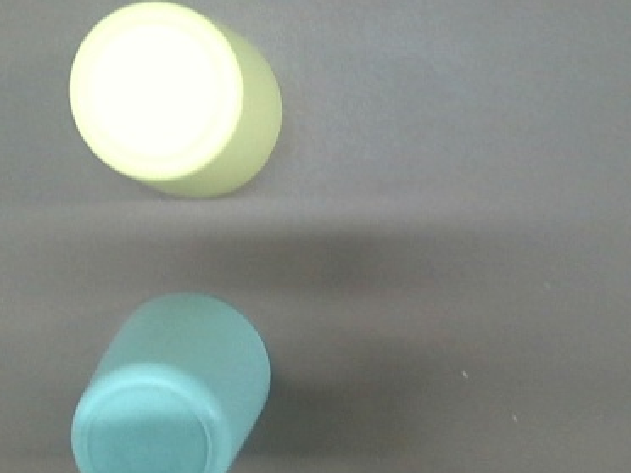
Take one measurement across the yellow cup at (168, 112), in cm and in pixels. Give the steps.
Physical span ≈ 5.5 cm
Opposite edges: (135, 178), (214, 22)
Span in the image = √((214 − 135)² + (178 − 22)²) = 175 px
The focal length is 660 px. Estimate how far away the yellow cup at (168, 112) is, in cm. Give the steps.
Depth = focal length × physical span ÷ span in the image = 660 × 5.5 ÷ 175 = 20.7 cm
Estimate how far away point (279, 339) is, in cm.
30.4
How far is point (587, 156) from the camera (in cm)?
28.6
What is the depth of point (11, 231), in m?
0.301
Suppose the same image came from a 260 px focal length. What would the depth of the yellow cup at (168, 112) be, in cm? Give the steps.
Depth = focal length × physical span ÷ span in the image = 260 × 5.5 ÷ 175 = 8.2 cm
